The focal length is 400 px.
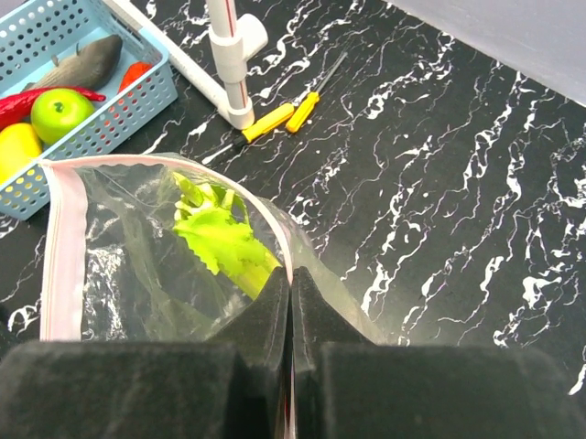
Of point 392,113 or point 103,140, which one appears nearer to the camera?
point 103,140

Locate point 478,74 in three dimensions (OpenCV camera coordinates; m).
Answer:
(0.276, -0.216, 0.588)

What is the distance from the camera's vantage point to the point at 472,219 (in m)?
0.514

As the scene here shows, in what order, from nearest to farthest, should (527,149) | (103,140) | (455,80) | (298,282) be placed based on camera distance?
(298,282) → (103,140) → (527,149) → (455,80)

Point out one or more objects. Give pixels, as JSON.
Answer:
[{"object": "green-and-white leek", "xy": [222, 242]}, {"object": "pinkish zipper strip", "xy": [61, 256]}]

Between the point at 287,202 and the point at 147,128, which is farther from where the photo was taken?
the point at 147,128

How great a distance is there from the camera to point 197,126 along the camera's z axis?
0.561 m

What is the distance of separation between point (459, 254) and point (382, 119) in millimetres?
214

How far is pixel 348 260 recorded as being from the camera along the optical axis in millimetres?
497

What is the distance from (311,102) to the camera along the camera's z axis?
0.556m

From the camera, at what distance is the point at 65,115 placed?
0.486 meters

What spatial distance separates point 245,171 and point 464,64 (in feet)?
1.206

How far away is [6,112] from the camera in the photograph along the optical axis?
0.501m

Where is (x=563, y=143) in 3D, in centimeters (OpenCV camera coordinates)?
(37.9, -10.7, 55.0)

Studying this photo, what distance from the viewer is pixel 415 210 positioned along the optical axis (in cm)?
51.9

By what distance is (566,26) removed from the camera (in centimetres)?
51.2

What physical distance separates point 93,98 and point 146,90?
3.61 inches

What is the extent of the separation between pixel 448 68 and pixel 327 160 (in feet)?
0.792
